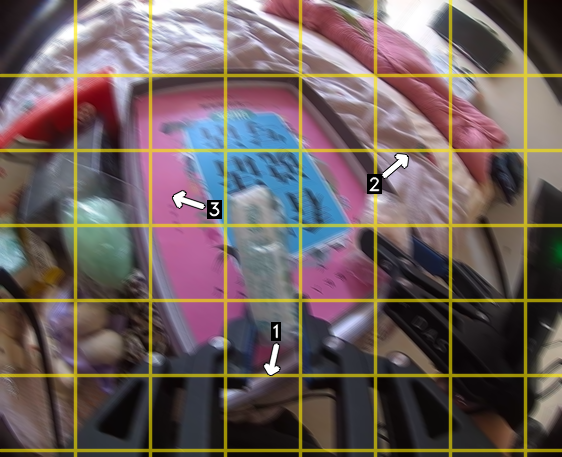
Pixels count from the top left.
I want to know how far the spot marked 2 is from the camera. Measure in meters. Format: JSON {"answer_m": 0.290}
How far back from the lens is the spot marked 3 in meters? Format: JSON {"answer_m": 0.153}
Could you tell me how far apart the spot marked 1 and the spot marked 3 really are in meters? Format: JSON {"answer_m": 0.143}
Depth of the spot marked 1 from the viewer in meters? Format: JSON {"answer_m": 0.118}
